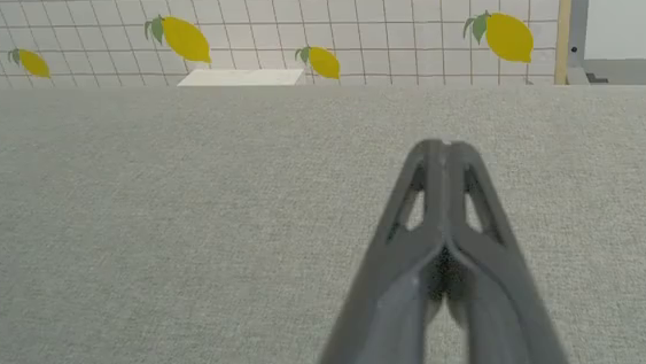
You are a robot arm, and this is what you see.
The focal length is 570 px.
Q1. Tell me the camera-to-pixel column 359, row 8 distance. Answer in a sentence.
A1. It's roughly 94.8 centimeters from the lens.

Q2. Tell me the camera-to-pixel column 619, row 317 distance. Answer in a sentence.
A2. It's roughly 24.4 centimeters from the lens.

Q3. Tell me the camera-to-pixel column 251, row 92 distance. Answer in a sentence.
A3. It's roughly 50.3 centimeters from the lens.

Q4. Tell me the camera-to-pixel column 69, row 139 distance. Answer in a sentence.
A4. It's roughly 47.2 centimeters from the lens.

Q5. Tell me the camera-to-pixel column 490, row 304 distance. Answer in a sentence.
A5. It's roughly 7.3 centimeters from the lens.

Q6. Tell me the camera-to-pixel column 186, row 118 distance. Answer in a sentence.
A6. It's roughly 47.2 centimeters from the lens.

